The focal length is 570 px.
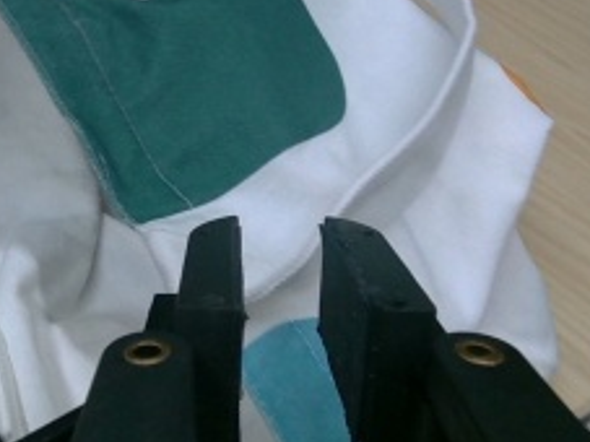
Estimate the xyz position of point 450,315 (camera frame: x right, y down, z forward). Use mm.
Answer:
(50, 31, 191)

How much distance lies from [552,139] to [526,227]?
7.8 centimetres

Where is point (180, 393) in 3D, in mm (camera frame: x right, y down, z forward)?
(-13, 19, 61)

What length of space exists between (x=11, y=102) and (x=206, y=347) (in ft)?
0.85

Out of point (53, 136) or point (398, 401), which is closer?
point (398, 401)

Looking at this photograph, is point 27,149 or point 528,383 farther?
point 27,149

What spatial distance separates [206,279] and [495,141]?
169mm

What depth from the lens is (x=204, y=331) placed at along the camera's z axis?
7.4 centimetres

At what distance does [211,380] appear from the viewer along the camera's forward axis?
2.93 inches

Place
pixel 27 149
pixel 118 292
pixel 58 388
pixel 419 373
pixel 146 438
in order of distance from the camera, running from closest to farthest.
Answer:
pixel 146 438, pixel 419 373, pixel 58 388, pixel 118 292, pixel 27 149

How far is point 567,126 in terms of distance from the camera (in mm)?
359

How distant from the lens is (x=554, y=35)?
0.42 metres

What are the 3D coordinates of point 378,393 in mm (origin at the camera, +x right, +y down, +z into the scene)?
(11, 24, 78)

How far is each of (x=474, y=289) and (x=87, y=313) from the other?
14.1cm

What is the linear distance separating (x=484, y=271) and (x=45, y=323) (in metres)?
0.16

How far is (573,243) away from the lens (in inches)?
11.81

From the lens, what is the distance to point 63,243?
0.22m

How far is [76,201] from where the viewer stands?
234mm

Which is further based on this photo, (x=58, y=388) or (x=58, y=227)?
(x=58, y=227)

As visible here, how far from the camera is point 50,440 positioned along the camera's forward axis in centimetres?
6.3

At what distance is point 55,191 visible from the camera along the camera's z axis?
0.780ft

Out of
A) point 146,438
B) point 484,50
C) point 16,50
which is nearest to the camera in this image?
point 146,438
